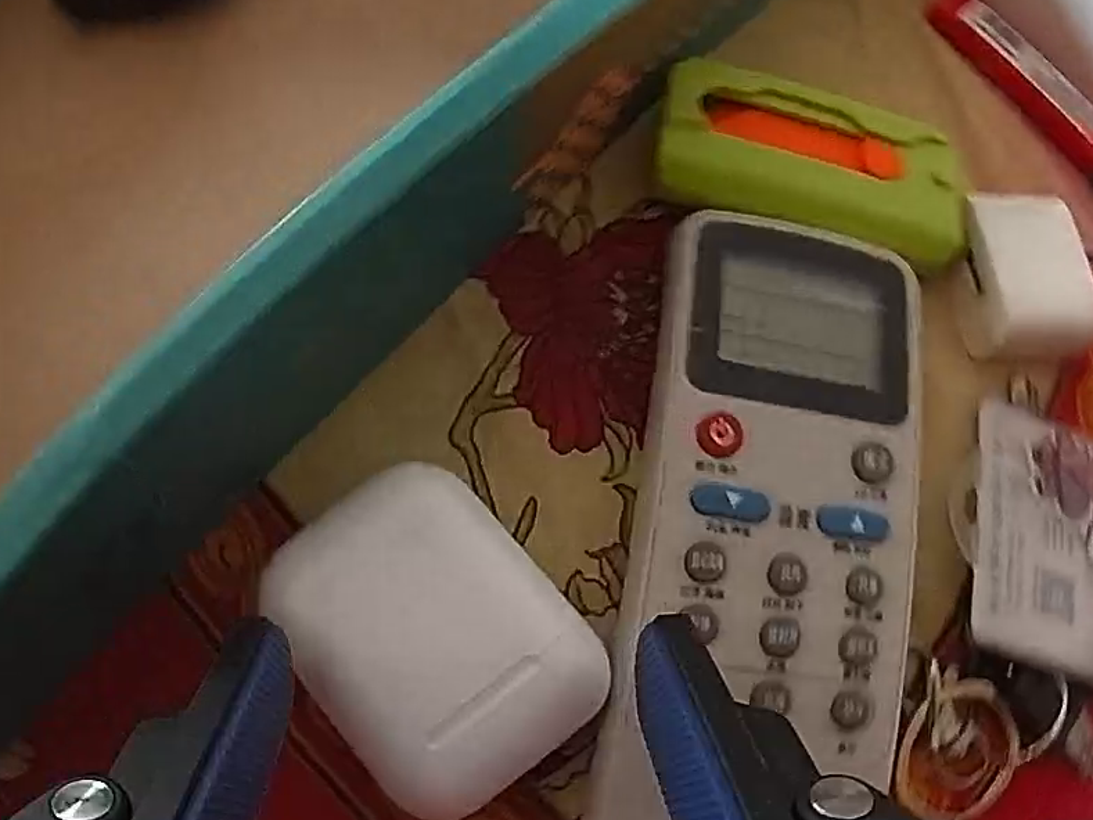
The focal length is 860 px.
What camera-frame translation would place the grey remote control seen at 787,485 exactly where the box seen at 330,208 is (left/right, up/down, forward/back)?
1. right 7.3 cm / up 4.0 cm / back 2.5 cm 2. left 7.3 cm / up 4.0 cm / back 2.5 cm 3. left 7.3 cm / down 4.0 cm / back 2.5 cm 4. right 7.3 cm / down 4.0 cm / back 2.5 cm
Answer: 2
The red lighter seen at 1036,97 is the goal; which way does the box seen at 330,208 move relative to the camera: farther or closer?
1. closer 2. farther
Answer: 2
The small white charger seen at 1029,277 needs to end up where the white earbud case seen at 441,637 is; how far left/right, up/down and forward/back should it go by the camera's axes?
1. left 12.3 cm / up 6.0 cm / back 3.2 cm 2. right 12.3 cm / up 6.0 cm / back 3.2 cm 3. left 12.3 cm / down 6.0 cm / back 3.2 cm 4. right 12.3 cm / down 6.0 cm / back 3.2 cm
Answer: 3
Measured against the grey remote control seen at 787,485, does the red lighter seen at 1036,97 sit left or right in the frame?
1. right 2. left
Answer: 1
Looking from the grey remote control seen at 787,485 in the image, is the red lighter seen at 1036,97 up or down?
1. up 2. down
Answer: 1
